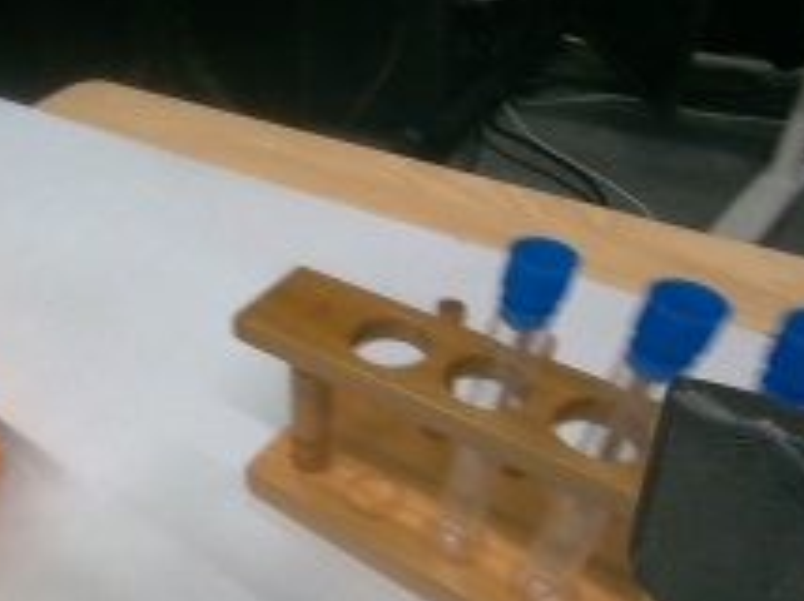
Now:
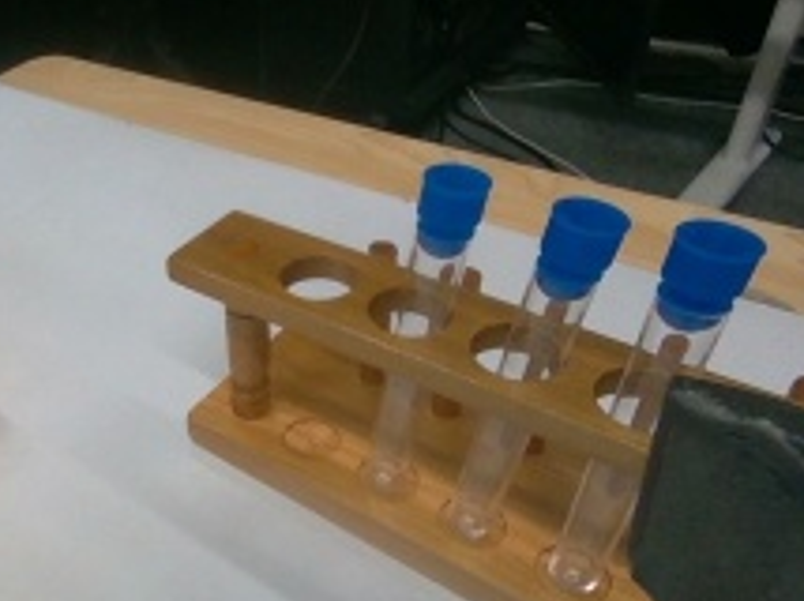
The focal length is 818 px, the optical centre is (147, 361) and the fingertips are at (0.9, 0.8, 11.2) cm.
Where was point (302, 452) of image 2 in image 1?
[364, 510]
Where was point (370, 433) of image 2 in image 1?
[436, 494]
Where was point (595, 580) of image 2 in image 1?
out of view
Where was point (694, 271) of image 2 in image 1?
[803, 364]
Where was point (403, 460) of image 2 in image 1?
[471, 522]
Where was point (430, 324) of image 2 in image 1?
[505, 393]
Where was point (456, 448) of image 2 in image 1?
[526, 512]
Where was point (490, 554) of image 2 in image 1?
out of view
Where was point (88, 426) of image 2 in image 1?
[145, 475]
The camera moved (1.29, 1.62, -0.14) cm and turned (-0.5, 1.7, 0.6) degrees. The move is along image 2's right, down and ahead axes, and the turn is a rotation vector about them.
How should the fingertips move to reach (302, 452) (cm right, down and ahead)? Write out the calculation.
In image 1: (364, 510)
Lens distortion: small
Corrected for the turn = (364, 510) rotated by (0.5, -1.7, -0.6) degrees = (339, 499)
Parallax in y = 499 - 452 = 47 px
Pixels from centre = 499 - 361 = 138 px
Depth = (focal length · move down - pixels from centre · move ahead) / parallax = (818 · 1.62 - 138 · (-0.14)) / 47 = (1325.16 - (-19.32)) / 47 = 1344.48 / 47 = 28.6 cm
Right of the camera = (x - centre x) · depth / focal length = (302 - 147) · 28.6 / 818 = 5.4 cm
Down from the camera = (y - centre y) · depth / focal length = (452 - 361) · 28.6 / 818 = 3.2 cm
Offset = (right, down, depth) - fingertips = (5.4, 3.2, 28.6) - (0.9, 0.8, 11.2) = (4.5, 2.4, 17.4) cm
If I closed now, would that point be between the fingertips? no
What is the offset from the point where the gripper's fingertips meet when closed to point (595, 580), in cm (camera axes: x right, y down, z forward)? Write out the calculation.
In image 1: out of view, so can't triangulate
Depth ≈ 22.7 cm
Right of the camera = (x - centre x) · depth / focal length = (595 - 147) · 22.7 / 818 = 12.4 cm
Down from the camera = (y - centre y) · depth / focal length = (580 - 361) · 22.7 / 818 = 6.1 cm
Offset = (right, down, depth) - fingertips = (12.4, 6.1, 22.7) - (0.9, 0.8, 11.2) = (11.5, 5.3, 11.5) cm
If I closed now, would that point be between the fingertips? no
